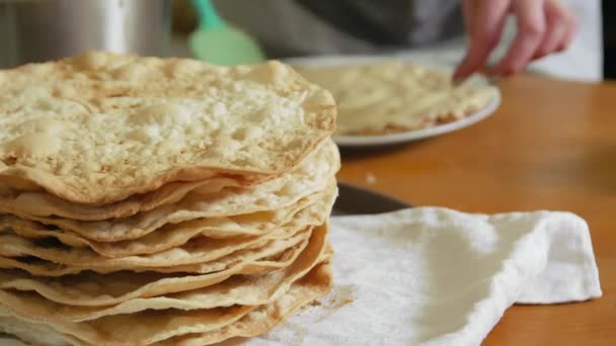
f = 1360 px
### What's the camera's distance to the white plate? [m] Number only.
1.58

